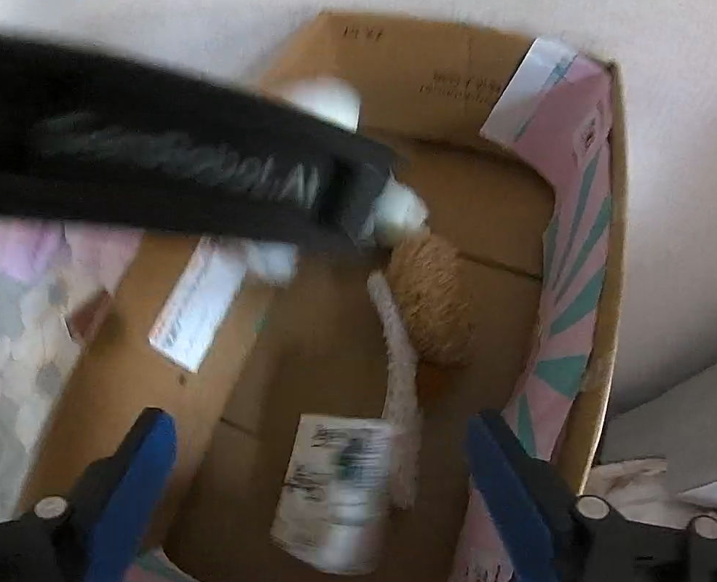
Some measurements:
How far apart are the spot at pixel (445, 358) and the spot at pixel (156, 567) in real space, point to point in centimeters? Close to 15.3 centimeters.
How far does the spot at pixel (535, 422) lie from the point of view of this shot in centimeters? 13.6 centimeters, roughly.
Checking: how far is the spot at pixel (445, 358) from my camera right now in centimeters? About 18.7 centimeters from the camera.
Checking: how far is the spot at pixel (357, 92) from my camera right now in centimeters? Approximately 24.4 centimeters.
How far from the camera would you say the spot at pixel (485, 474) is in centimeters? About 10.1 centimeters.
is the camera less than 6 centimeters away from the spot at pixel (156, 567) No
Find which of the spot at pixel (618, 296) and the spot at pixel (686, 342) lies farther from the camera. The spot at pixel (686, 342) lies farther out.
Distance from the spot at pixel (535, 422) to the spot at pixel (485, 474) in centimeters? I'd say 4.4 centimeters.
